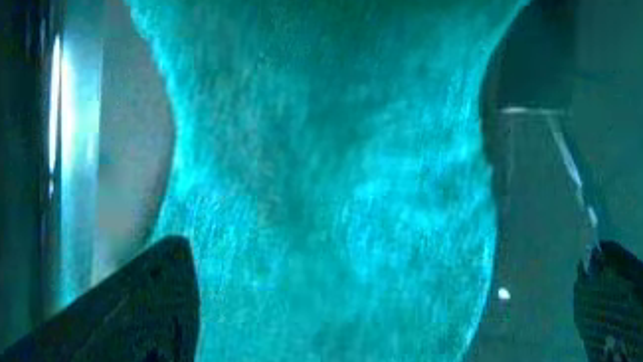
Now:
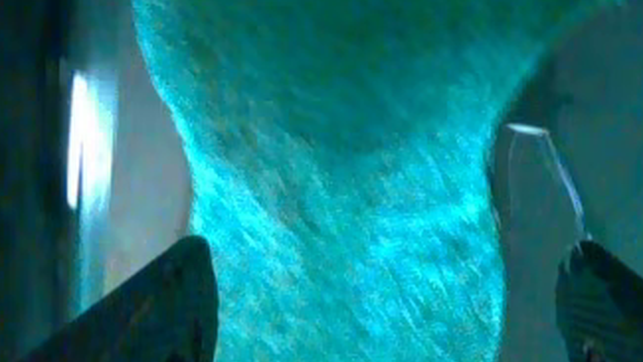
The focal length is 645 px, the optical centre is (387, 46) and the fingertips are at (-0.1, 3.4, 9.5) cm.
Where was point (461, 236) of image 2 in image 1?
[452, 181]
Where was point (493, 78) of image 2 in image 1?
[490, 10]
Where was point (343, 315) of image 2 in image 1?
[326, 256]
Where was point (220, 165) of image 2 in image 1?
[202, 102]
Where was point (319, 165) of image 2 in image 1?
[303, 100]
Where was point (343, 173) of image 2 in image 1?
[329, 108]
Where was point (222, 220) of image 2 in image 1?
[203, 157]
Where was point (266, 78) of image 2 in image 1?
[247, 7]
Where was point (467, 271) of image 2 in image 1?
[458, 220]
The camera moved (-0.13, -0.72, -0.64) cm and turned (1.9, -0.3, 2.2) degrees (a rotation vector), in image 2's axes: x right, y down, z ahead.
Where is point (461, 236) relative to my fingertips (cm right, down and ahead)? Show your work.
Match in image 1: (452, 181)
Lens distortion: small
Corrected for the turn = (452, 181) rotated by (-1.9, 0.3, -2.2) degrees = (462, 201)
Parallax in y = 201 - 236 = -35 px
Pixels from centre = 201 - 46 = 155 px
Depth = (focal length * move down - pixels from centre * move ahead) / parallax = (645 * (-0.72) - 155 * (-0.64)) / (-35) = (-464.4 - (-99.2)) / (-35) = -365.2 / (-35) = 10.4 cm
Right of the camera = (x - centre x) * depth / focal length = (461 - 387) * 10.4 / 645 = 1.2 cm
Down from the camera = (y - centre y) * depth / focal length = (236 - 46) * 10.4 / 645 = 3.1 cm
From the fingertips = (right, down, depth) - fingertips = (1.2, 3.1, 10.4) - (-0.1, 3.4, 9.5) = (1.3, -0.3, 0.9) cm
Between the fingers? maybe
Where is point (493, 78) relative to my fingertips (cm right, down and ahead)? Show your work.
Match in image 1: (490, 10)
Lens distortion: small
Corrected for the turn = (490, 10) rotated by (-1.9, 0.3, -2.2) degrees = (492, 27)
Parallax in y = 27 - 78 = -51 px
Pixels from centre = 27 - 46 = -19 px
Depth = (focal length * move down - pixels from centre * move ahead) / parallax = (645 * (-0.72) - (-19) * (-0.64)) / (-51) = (-464.4 - 12.16) / (-51) = -476.56 / (-51) = 9.3 cm
Right of the camera = (x - centre x) * depth / focal length = (493 - 387) * 9.3 / 645 = 1.5 cm
Down from the camera = (y - centre y) * depth / focal length = (78 - 46) * 9.3 / 645 = 0.5 cm
From the fingertips = (right, down, depth) - fingertips = (1.5, 0.5, 9.3) - (-0.1, 3.4, 9.5) = (1.6, -2.9, -0.2) cm
Between the fingers? no
